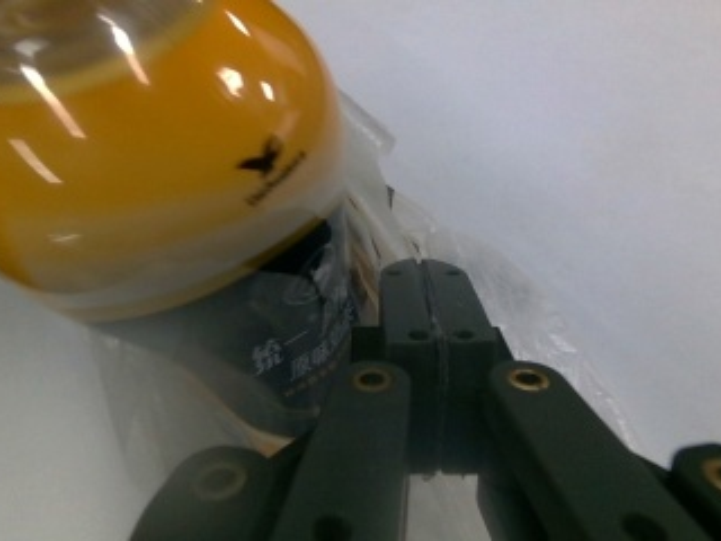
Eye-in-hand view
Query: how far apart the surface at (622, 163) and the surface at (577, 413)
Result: 7.8 inches.
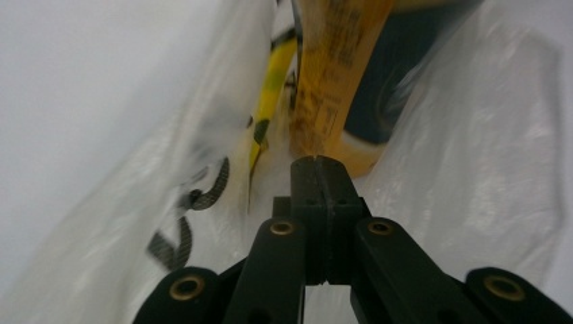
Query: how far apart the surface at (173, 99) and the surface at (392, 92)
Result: 6.0 inches.
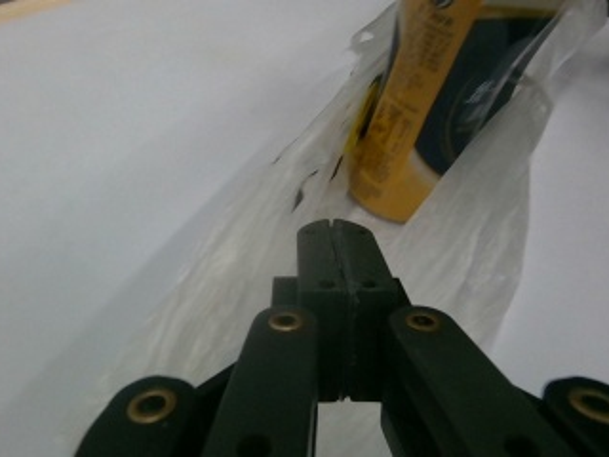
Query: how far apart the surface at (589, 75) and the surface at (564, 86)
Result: 1.7 inches.
